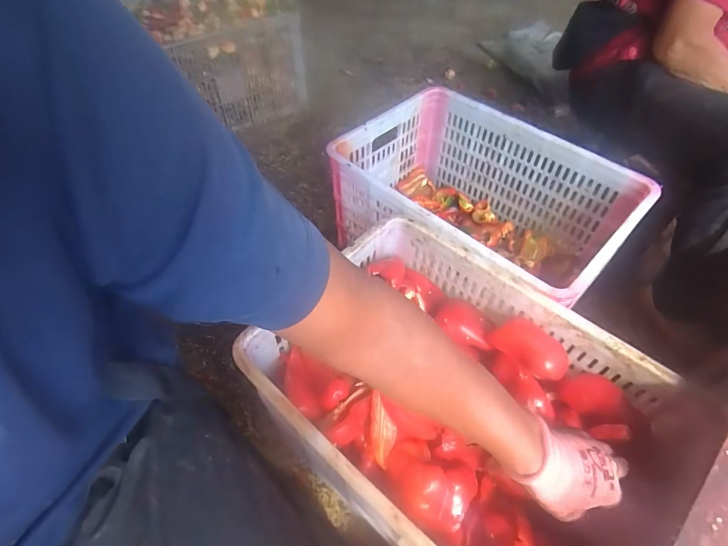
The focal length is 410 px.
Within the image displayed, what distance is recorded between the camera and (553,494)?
1.309 feet

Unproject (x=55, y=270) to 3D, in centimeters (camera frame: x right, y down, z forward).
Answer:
(-12.4, -0.1, 16.5)

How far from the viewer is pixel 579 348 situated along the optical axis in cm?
57.7

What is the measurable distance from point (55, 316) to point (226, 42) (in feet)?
4.029

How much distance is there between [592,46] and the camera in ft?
2.912

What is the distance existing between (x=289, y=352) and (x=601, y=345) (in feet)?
1.447

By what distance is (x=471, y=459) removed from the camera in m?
0.528

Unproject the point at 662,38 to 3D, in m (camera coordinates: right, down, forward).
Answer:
(0.521, -0.409, 0.715)

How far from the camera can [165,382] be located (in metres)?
0.369

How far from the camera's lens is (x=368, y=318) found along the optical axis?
0.304 m

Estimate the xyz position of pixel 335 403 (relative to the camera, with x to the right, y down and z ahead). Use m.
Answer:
(-0.039, 0.175, 0.552)

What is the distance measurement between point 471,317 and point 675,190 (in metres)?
0.532

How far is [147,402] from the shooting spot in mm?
348

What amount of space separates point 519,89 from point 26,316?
1.601 metres

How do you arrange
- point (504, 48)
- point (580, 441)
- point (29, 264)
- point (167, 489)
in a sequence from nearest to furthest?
point (29, 264) < point (167, 489) < point (580, 441) < point (504, 48)

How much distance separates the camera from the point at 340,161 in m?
0.767

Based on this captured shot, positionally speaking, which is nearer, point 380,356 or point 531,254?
point 380,356

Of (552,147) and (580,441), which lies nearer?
(580,441)

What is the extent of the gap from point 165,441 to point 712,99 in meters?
0.873

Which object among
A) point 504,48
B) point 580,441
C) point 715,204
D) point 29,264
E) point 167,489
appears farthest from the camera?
point 504,48

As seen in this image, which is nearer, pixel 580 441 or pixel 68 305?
pixel 68 305

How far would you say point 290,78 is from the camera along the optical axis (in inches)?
52.00

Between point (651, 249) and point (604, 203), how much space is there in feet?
0.640
